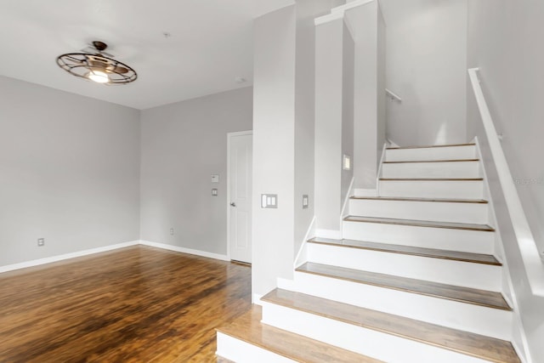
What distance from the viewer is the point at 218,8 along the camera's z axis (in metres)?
2.39

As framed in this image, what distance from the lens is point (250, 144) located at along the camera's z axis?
4.43 meters

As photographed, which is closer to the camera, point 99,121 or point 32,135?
point 32,135

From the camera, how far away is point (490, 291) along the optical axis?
68.0 inches

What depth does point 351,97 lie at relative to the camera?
3.02 metres

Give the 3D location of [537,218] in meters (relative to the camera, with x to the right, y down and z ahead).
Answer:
(1.27, 0.17, 1.25)

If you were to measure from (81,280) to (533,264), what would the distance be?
15.3 ft

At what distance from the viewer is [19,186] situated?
408 cm

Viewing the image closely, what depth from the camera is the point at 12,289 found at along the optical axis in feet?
10.9

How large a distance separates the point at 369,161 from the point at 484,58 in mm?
1465

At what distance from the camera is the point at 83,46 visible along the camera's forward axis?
308 centimetres

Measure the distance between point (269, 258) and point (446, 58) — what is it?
418 centimetres

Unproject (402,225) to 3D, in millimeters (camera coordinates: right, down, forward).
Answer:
(1119, 379, 2248)

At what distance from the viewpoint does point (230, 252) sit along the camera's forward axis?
15.1ft

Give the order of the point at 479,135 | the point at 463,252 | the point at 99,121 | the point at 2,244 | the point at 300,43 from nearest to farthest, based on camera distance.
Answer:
the point at 463,252 < the point at 300,43 < the point at 479,135 < the point at 2,244 < the point at 99,121

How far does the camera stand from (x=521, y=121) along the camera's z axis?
1495 millimetres

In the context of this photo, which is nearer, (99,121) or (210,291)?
(210,291)

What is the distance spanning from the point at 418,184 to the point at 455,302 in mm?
1447

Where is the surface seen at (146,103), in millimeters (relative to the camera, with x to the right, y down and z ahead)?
(-2550, -1591, 5332)

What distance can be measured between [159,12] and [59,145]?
346cm

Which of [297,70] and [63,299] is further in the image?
[63,299]

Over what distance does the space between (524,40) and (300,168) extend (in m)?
1.63

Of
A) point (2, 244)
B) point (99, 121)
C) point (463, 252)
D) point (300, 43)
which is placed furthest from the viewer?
point (99, 121)
